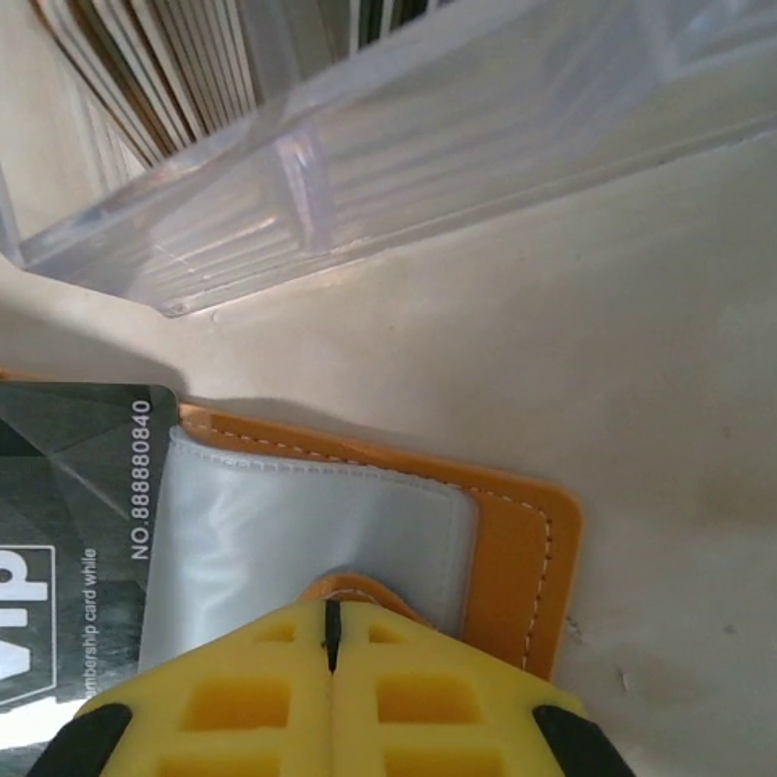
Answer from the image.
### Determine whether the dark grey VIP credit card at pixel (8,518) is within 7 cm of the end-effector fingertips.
Yes

